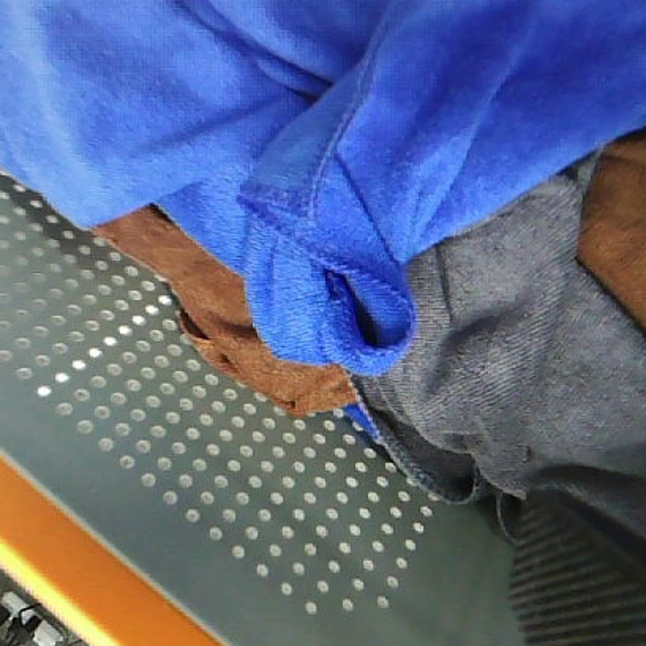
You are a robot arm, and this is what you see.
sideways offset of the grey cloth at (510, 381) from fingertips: right: 4.0 inches
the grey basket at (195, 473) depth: 11.5 inches
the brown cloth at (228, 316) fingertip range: 8.6 inches
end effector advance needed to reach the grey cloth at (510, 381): 5.7 inches
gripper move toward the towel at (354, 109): right: 1.5 inches, then up: 2.2 inches, then forward: 5.0 inches
